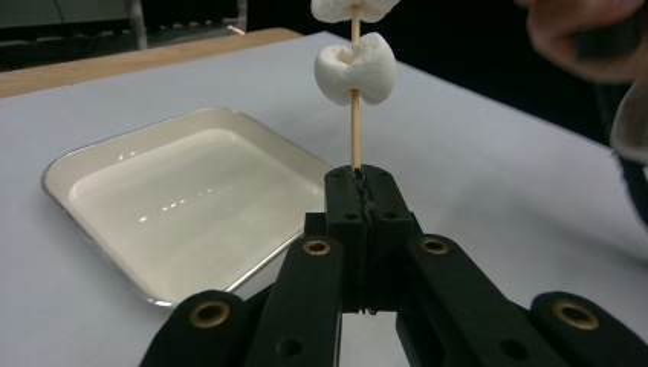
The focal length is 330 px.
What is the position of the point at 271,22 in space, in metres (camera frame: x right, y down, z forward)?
(-0.200, -0.612, 1.250)

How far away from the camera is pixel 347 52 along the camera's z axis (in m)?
0.141

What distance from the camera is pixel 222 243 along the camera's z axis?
0.204m

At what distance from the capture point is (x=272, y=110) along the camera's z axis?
340mm

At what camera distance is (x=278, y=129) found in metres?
0.317

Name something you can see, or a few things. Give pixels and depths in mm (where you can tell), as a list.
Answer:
- thin wooden skewer (355, 138)
- white square tray (184, 190): 233 mm
- white marshmallow (355, 68): 135 mm

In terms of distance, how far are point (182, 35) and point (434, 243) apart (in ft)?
7.463

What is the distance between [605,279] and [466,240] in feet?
0.342

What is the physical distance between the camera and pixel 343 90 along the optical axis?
0.472 feet

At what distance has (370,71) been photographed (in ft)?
0.443

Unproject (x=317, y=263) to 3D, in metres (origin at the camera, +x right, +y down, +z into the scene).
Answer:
(-0.001, 0.016, 0.068)

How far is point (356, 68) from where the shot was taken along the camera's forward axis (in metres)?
0.135

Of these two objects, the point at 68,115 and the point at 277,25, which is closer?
the point at 68,115

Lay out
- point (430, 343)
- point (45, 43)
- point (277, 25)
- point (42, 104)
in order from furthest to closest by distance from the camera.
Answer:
point (45, 43), point (277, 25), point (42, 104), point (430, 343)

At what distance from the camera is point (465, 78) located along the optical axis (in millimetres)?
786

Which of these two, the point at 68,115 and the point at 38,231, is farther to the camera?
the point at 68,115

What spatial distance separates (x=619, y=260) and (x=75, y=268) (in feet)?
1.233

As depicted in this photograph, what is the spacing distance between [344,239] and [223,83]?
334 mm
